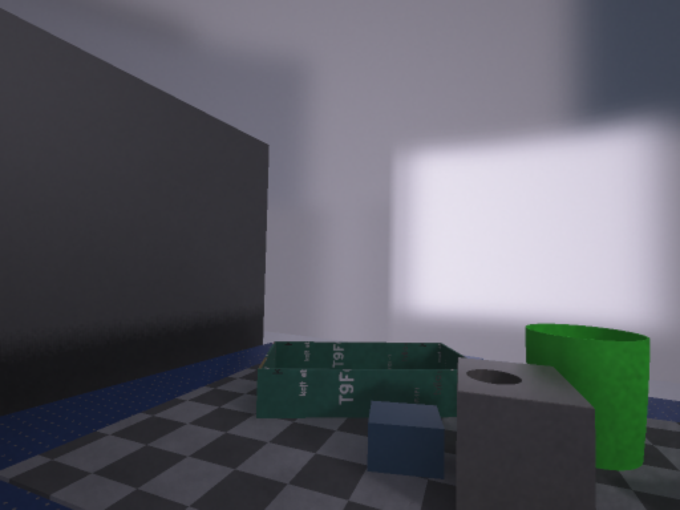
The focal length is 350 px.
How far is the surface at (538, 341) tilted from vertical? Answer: approx. 1 deg
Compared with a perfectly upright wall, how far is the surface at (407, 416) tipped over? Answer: approx. 90 deg
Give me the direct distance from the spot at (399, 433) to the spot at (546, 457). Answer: approx. 0.093 meters
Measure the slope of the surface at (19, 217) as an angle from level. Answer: approx. 90 deg
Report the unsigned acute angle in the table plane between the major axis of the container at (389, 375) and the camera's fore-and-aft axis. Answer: approx. 86 deg
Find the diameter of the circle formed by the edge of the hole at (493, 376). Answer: approx. 0.034 meters
